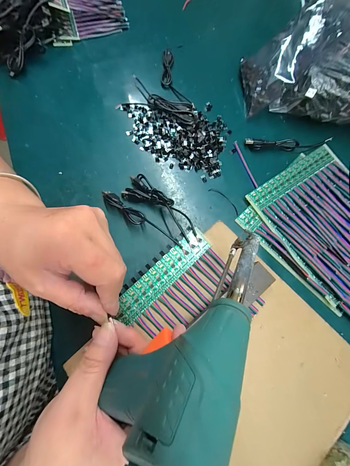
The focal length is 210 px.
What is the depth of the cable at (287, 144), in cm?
35.2
